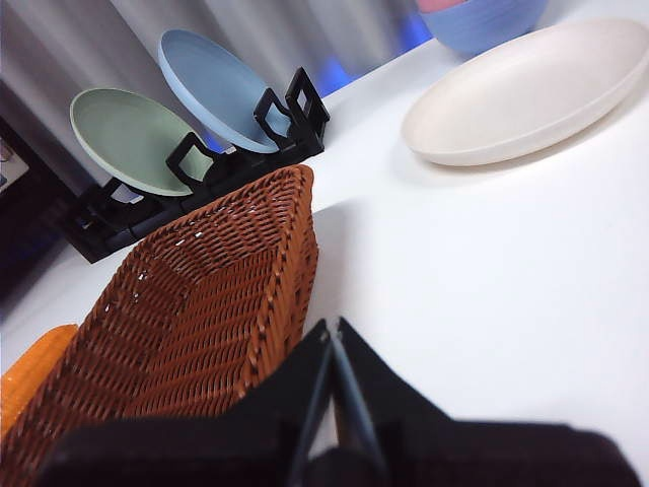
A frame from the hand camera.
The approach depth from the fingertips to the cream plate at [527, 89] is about 33 cm.
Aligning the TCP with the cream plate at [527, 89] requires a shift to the right.
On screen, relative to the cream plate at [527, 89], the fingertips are lower.
